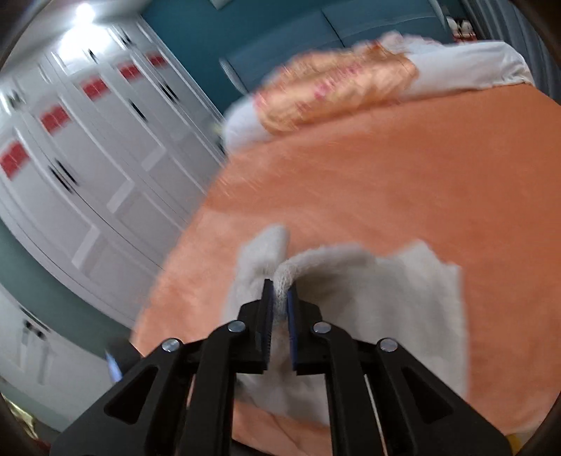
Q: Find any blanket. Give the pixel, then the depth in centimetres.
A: (385, 175), 44.2 centimeters
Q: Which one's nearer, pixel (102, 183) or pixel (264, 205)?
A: Pixel (264, 205).
